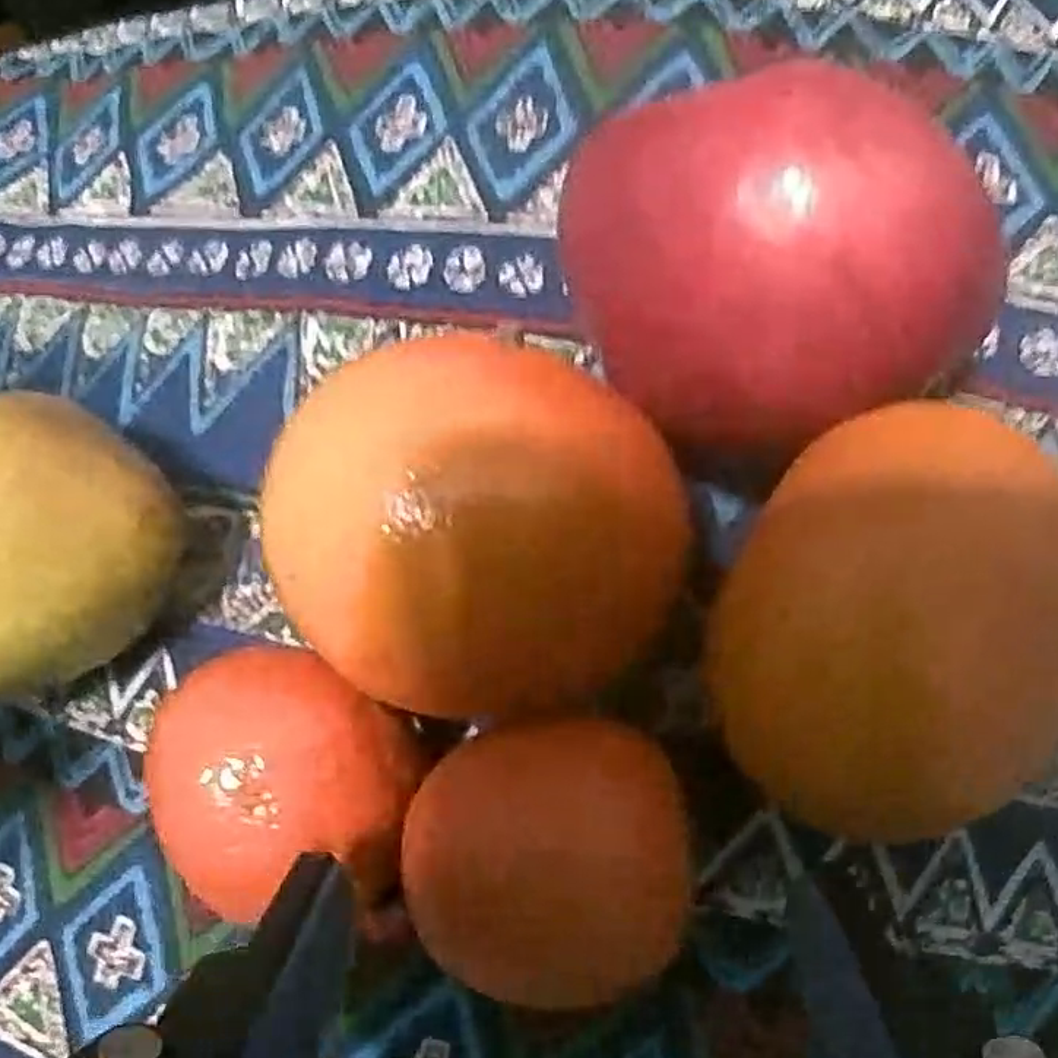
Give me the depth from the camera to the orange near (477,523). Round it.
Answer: 5 in
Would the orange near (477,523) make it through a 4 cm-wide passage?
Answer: No
